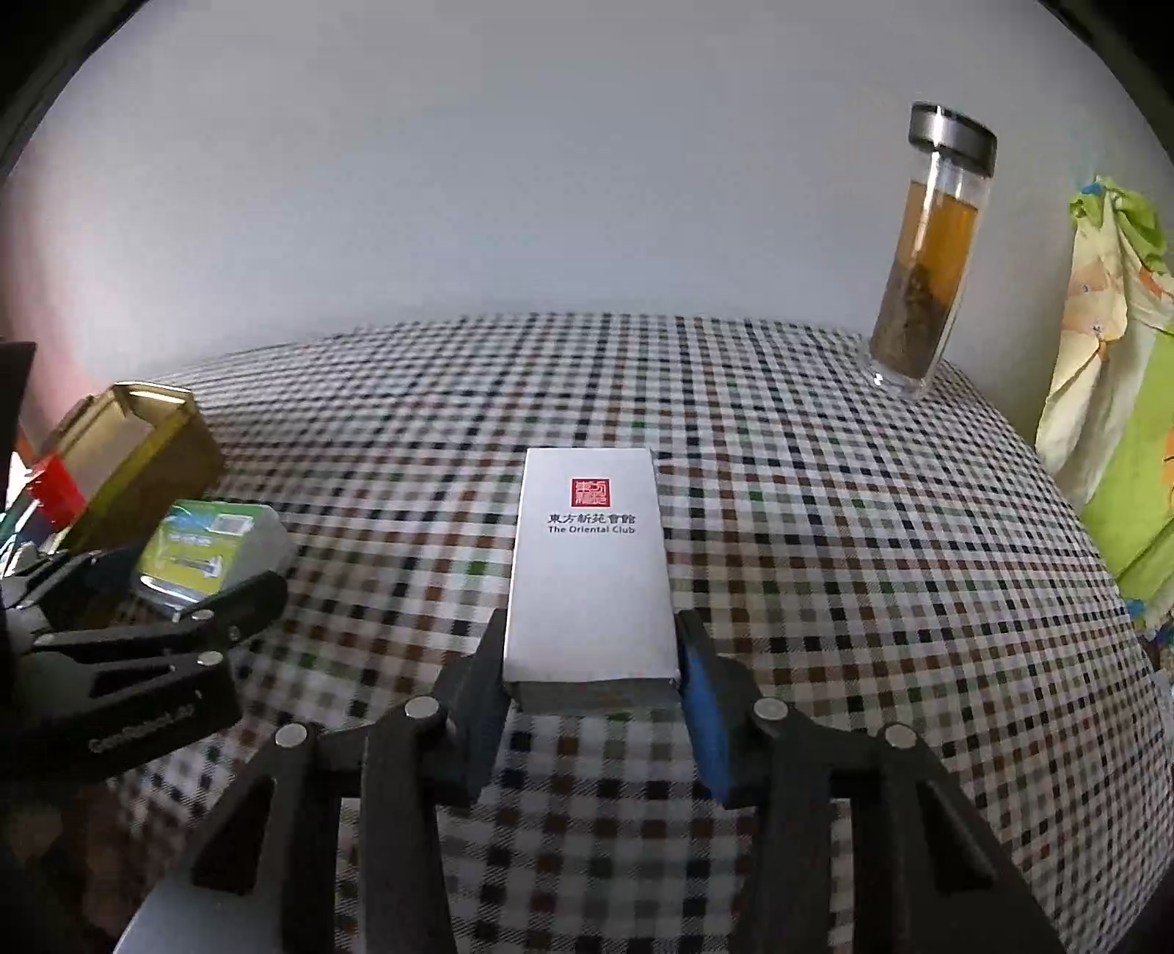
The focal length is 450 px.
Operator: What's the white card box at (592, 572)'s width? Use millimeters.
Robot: 38 millimeters
